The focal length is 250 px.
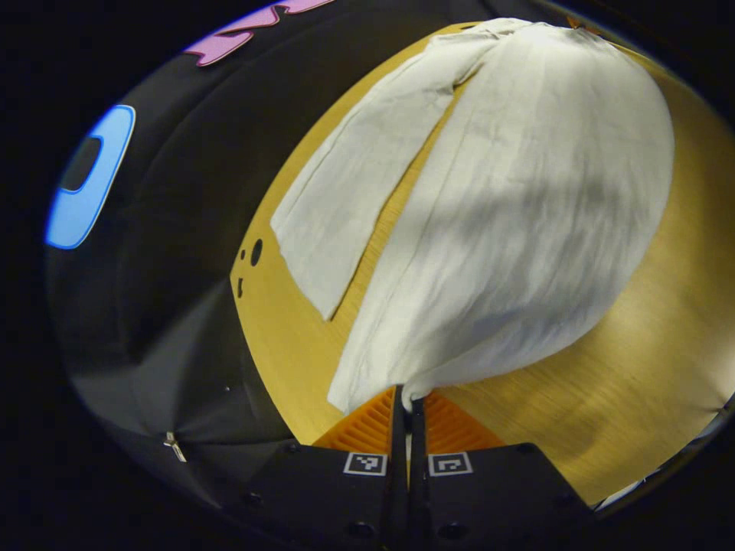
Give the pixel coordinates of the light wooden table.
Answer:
(655, 367)

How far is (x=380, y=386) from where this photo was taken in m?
0.159

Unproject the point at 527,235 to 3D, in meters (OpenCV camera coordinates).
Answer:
(0.088, -0.026, 0.114)

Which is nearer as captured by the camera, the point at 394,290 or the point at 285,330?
the point at 394,290

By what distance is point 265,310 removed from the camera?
0.344m

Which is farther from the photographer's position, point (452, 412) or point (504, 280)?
point (504, 280)

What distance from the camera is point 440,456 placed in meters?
0.057

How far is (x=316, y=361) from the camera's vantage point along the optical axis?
232 millimetres

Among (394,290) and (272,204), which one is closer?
(394,290)

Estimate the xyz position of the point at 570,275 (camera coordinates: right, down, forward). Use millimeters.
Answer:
(102, -1, 93)

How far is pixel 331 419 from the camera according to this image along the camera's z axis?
0.203 m

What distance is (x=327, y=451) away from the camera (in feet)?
0.208

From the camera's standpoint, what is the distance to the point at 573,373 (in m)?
0.082

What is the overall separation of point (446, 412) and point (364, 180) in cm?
23.9

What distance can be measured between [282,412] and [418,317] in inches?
10.23

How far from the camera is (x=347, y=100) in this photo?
37.9 centimetres

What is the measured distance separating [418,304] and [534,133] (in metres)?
0.166

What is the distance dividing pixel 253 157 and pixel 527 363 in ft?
1.797
